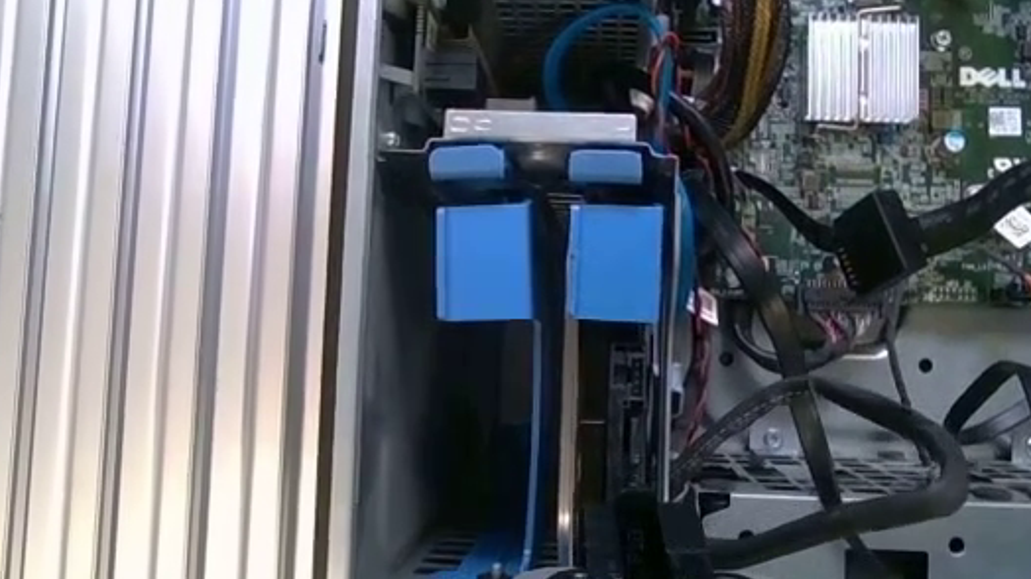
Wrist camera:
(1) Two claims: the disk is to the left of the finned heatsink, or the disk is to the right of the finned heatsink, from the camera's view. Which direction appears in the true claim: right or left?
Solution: left
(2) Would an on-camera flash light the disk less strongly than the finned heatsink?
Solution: no
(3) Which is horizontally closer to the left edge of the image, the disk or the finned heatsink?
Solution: the disk
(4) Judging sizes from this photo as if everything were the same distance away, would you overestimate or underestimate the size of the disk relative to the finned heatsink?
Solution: overestimate
